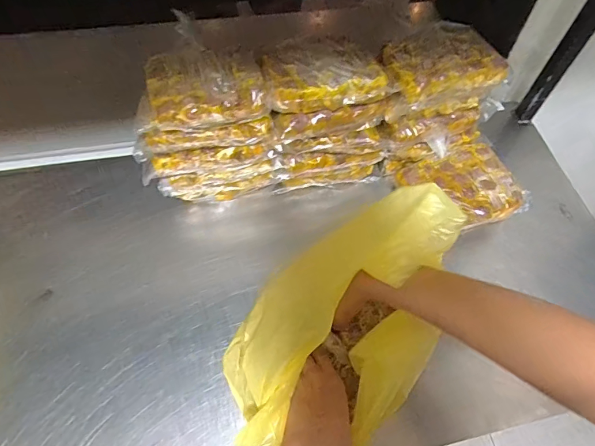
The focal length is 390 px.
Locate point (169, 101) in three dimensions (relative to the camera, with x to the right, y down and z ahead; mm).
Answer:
(-146, -139, 461)

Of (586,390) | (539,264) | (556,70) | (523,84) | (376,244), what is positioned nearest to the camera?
(586,390)

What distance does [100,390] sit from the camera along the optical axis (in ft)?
1.521

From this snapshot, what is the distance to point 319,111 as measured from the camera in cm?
48.5

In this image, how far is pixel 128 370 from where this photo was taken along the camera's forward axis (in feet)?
1.556

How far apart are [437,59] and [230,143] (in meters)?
0.286

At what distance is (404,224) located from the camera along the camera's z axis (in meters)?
0.337

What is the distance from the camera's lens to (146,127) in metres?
0.472

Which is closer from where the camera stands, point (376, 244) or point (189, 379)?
point (376, 244)

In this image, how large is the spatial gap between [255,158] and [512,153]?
1.611ft

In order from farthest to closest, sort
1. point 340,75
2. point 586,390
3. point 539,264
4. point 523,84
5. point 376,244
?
point 523,84 > point 539,264 > point 340,75 > point 376,244 > point 586,390

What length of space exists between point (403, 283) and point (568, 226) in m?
0.383

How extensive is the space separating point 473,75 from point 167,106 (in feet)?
1.244

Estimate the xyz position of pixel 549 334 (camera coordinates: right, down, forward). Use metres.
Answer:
(0.176, 0.078, 0.263)

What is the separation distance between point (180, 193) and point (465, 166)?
0.402 metres

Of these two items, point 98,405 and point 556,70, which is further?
point 556,70

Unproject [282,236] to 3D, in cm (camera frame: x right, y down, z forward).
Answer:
(-2.3, 2.2, 65.6)

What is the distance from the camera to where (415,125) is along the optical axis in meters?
0.534

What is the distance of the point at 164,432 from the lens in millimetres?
442

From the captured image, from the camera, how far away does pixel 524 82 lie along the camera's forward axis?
0.683 meters

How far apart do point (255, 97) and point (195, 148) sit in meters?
0.103

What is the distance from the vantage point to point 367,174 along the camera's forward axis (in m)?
0.603

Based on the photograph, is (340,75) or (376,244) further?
(340,75)
